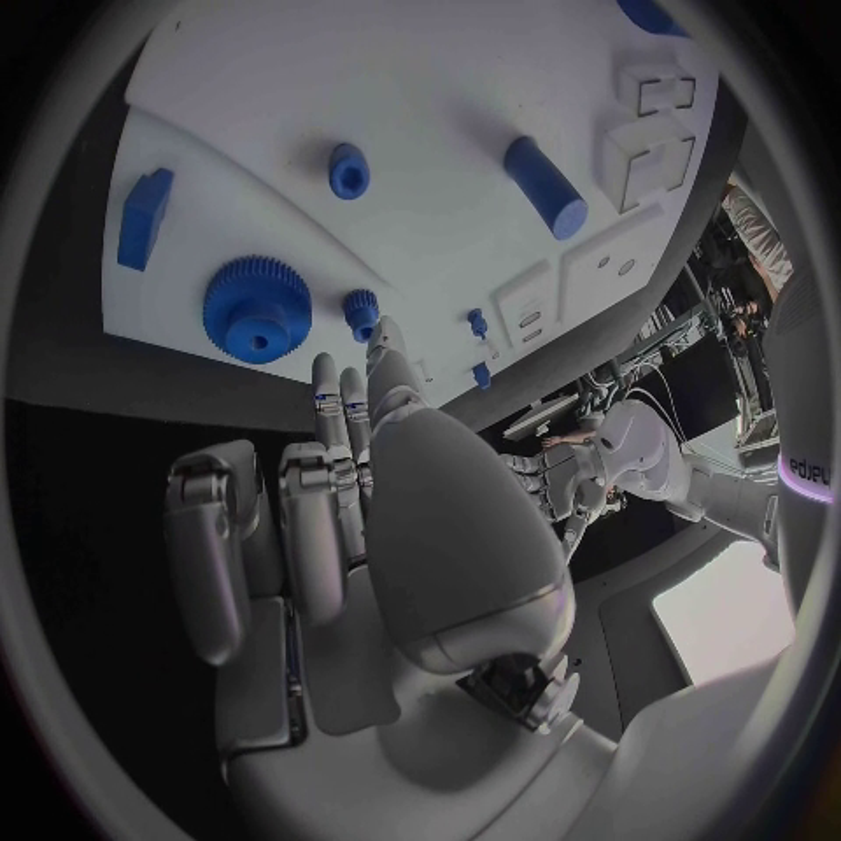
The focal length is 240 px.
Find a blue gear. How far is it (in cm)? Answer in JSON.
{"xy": [260, 310], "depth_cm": 9.8}
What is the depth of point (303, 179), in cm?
6.2
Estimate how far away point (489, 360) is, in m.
0.289
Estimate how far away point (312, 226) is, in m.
0.089
